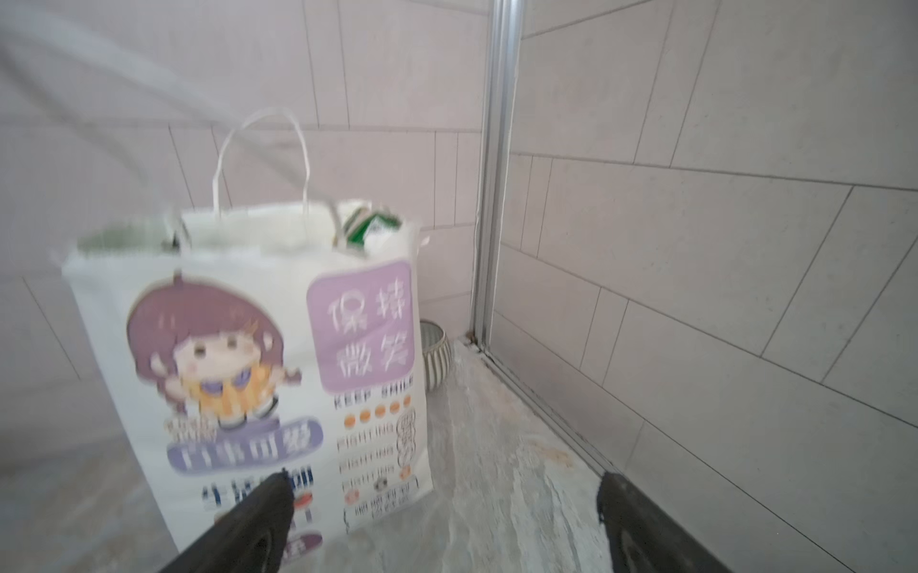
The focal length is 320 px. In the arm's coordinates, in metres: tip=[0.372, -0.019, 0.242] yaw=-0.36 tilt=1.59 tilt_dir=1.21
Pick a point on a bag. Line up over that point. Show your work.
Bag: pixel (258, 357)
Where the gripper would land: below the picture
Offset right in the picture ≈ -0.108 m
Offset up in the picture ≈ 0.103 m
Picture right, in the arm's axes = (cos(yaw), sin(yaw)) = (cos(-0.36), sin(-0.36)) = (0.936, -0.352)
Picture up, in the arm's axes = (-sin(yaw), cos(yaw)) = (0.352, 0.936)
Move = offset right × picture right + offset up × picture up = -0.108 × (0.936, -0.352) + 0.103 × (0.352, 0.936) = (-0.065, 0.134) m
Target = tip + move = (0.372, -0.019) + (-0.065, 0.134) = (0.307, 0.115) m
Distance to move = √((-0.065)² + 0.134²) = 0.149 m
Lined up before the move (within 0.02 m)? 0.149 ≥ 0.02, so no
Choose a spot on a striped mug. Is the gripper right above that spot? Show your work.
Striped mug: pixel (434, 357)
Where the gripper would land: below the picture
Offset right in the picture ≈ -0.009 m
Offset up in the picture ≈ 0.305 m
Picture right, in the arm's axes = (cos(yaw), sin(yaw)) = (cos(-0.36), sin(-0.36)) = (0.936, -0.352)
Picture up, in the arm's axes = (-sin(yaw), cos(yaw)) = (0.352, 0.936)
Move = offset right × picture right + offset up × picture up = -0.009 × (0.936, -0.352) + 0.305 × (0.352, 0.936) = (0.099, 0.289) m
Target = tip + move = (0.372, -0.019) + (0.099, 0.289) = (0.471, 0.270) m
Distance to move = √(0.099² + 0.289²) = 0.305 m
Lined up (within 0.02 m)? 0.305 ≥ 0.02, so no
